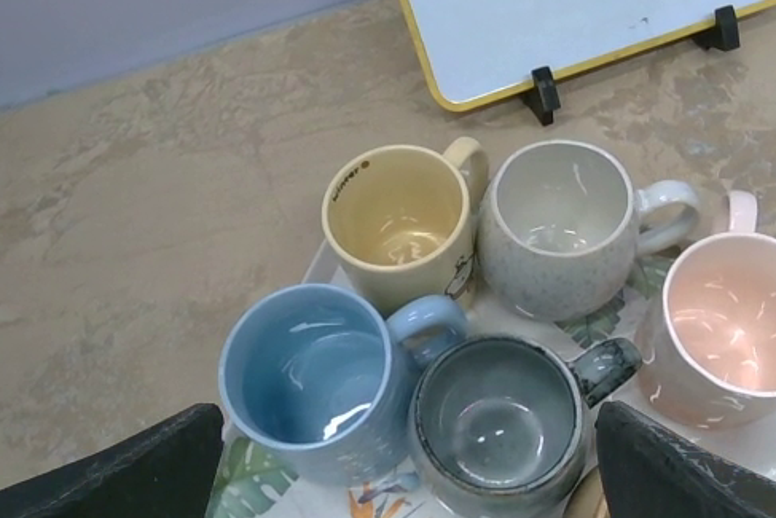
Is this statement true or false: the light blue cup at pixel (317,376) is not to the left of the grey-blue cup at pixel (499,412)?
False
If the arm carries something sideways from the grey-blue cup at pixel (499,412) to the light blue cup at pixel (317,376), which direction does it move across the picture, right or left?
Left
